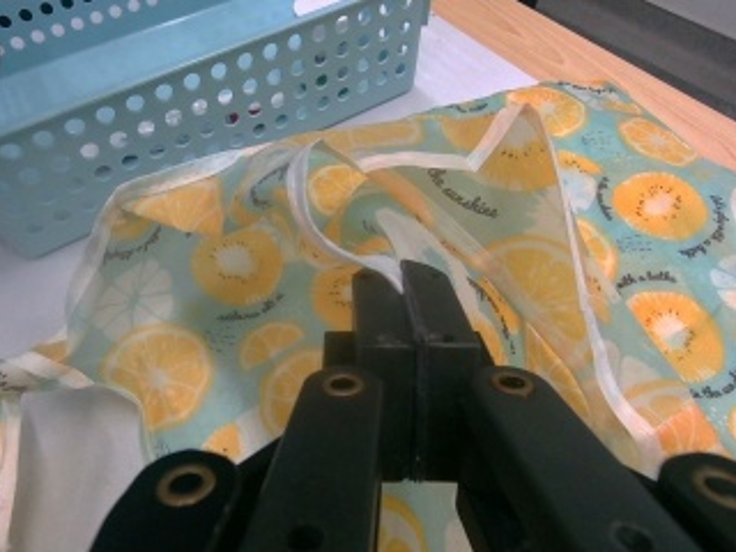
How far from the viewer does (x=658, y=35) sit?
1.598 metres

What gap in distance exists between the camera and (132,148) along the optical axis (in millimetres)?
251

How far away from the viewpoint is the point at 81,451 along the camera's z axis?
21.1 cm

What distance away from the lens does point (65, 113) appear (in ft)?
0.708

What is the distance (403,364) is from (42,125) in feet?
0.706

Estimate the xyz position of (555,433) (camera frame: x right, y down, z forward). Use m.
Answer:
(0.024, 0.020, 0.064)

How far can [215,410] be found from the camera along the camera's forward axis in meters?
0.216

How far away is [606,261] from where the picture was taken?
0.262m

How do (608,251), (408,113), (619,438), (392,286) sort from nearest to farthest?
(392,286), (619,438), (608,251), (408,113)

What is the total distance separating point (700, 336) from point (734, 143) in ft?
0.629

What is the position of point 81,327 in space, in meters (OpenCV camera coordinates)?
(-0.123, 0.022, 0.209)

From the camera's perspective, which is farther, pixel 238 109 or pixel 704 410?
pixel 238 109

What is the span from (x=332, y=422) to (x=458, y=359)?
26 millimetres

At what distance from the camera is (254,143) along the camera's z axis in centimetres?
29.7

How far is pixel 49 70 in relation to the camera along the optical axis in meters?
0.368

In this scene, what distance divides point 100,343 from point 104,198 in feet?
0.299

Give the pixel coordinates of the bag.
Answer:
[210, 270]

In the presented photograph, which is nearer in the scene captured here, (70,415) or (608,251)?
(70,415)
